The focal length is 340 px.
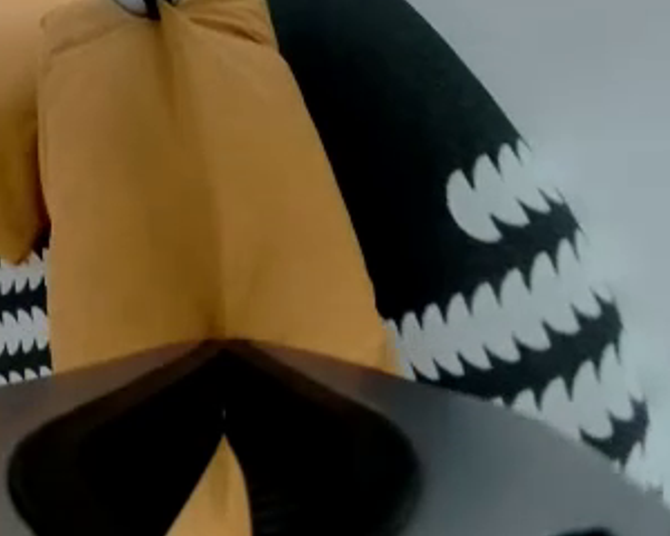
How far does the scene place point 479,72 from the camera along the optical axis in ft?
0.754

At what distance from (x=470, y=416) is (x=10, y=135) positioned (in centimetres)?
38.2

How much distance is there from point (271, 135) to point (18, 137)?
0.283 meters

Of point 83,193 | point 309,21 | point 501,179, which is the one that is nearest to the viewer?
point 83,193

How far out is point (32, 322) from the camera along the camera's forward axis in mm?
270

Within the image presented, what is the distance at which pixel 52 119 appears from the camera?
0.115 metres

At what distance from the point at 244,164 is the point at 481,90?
0.587 ft

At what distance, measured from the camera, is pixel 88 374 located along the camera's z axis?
67 mm

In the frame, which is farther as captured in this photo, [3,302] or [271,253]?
[3,302]

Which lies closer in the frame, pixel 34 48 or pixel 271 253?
pixel 271 253

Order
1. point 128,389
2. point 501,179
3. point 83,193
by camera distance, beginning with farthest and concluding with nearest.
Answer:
point 501,179, point 83,193, point 128,389

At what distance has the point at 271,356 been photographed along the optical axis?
3.89 inches

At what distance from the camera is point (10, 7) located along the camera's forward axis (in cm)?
21.8

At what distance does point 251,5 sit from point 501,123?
0.572 ft

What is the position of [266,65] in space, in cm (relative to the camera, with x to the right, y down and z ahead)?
(-2.8, -9.6, 14.1)

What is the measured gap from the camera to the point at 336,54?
252 mm

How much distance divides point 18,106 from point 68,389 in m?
0.340

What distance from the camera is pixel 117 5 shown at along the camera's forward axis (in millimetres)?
118

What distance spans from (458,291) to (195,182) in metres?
0.176

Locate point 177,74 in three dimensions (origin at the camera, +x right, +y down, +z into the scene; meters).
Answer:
(-0.066, -0.084, 0.120)

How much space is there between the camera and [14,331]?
0.847ft

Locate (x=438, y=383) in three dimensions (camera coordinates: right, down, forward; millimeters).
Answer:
(71, 78, 241)
